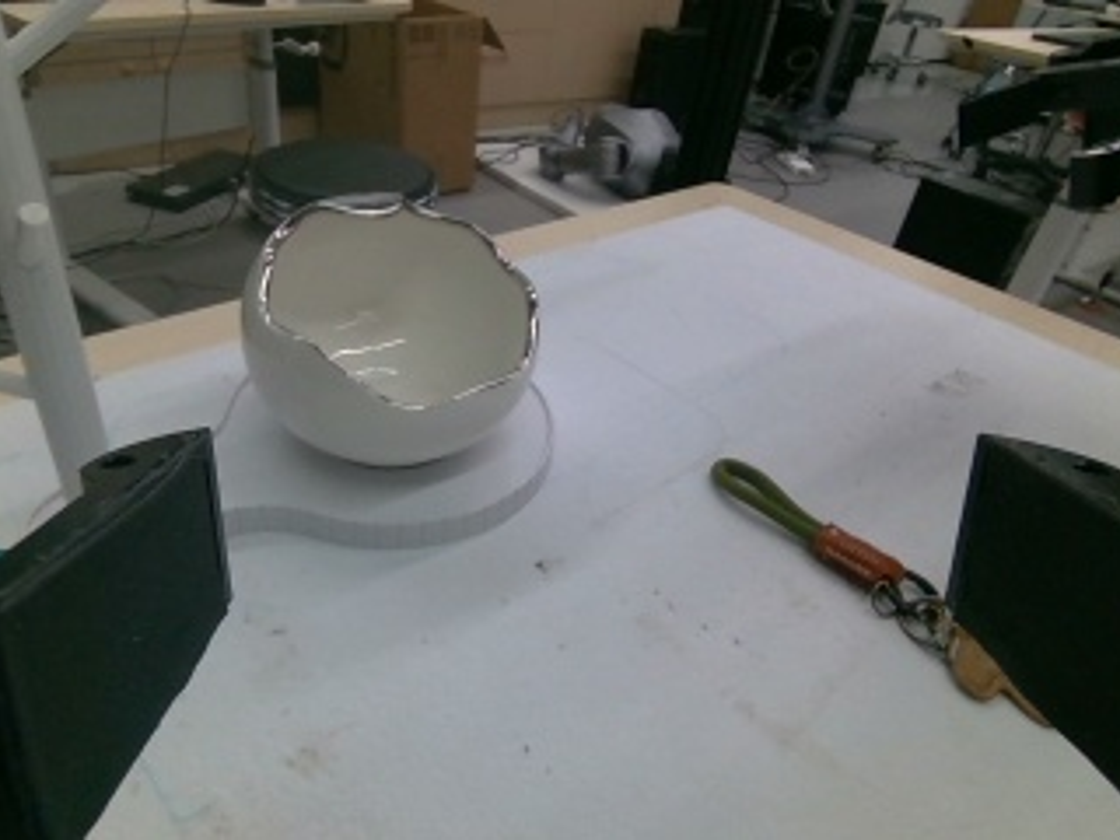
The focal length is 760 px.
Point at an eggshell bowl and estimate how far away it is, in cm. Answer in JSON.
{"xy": [390, 306], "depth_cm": 39.8}
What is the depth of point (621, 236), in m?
0.68
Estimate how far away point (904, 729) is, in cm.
29.2
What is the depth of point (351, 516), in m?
0.34
